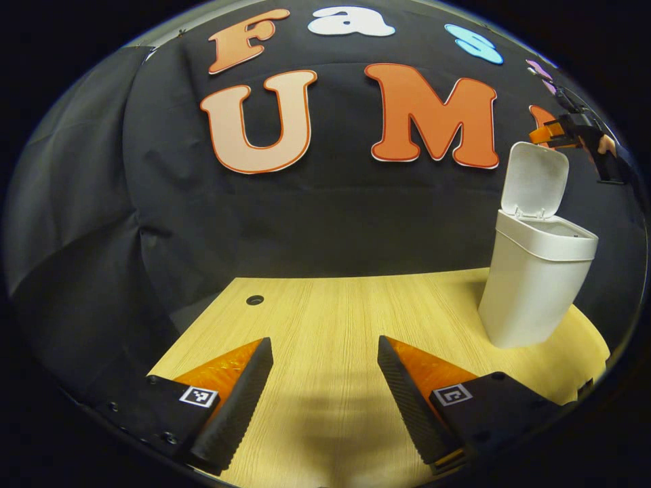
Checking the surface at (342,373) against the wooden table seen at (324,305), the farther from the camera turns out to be the wooden table seen at (324,305).
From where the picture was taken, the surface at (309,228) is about 55 centimeters away.
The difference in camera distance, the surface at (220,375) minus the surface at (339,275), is -55 centimeters.
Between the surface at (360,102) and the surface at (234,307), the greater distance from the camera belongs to the surface at (234,307).
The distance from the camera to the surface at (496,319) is 33 centimeters.
